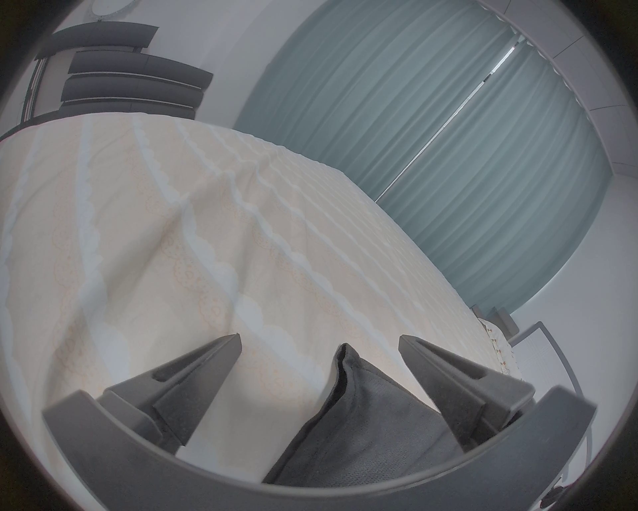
Operator: How much is the distance from the surface at (370, 123) to the surface at (463, 211)?
Robot: It's about 94.9 centimeters.
Operator: How much distance lies between the surface at (320, 297) and the surface at (329, 321), point to point?
Robot: The distance is about 2.3 centimeters.
Operator: Which is nearest the camera out of the surface at (320, 297) and the surface at (330, 109)?
Robot: I'd say the surface at (320, 297).
Operator: Tell which is farther away: the surface at (370, 123) or the surface at (329, 321).
Robot: That would be the surface at (370, 123).
Operator: How far apart are the surface at (302, 327) and the surface at (218, 352) in real space, point to point?
Robot: Close to 6.3 centimeters.
